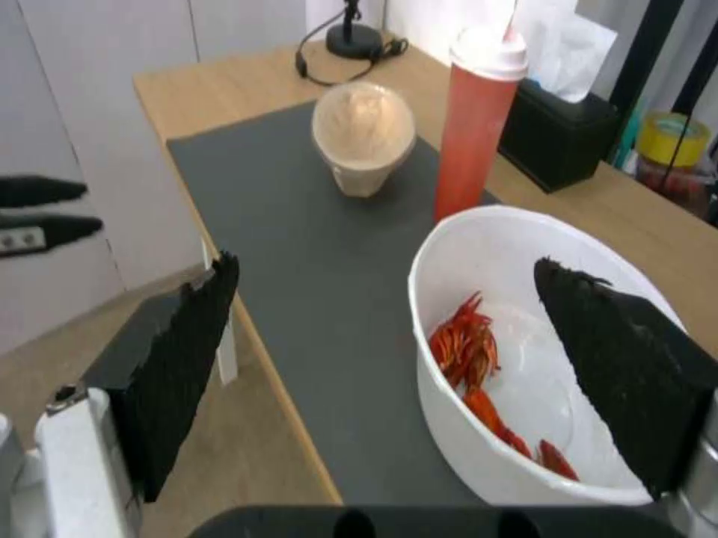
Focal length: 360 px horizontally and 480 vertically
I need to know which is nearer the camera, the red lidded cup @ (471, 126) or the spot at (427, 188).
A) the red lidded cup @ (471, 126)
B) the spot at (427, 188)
A
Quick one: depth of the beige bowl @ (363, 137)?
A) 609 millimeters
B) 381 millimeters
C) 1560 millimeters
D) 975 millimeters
A
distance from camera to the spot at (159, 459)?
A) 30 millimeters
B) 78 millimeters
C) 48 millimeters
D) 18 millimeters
B
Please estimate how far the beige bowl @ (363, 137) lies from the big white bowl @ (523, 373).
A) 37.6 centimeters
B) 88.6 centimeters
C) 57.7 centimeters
A
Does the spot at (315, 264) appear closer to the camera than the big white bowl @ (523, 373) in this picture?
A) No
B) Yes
A
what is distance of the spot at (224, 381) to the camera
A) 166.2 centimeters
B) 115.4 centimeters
B
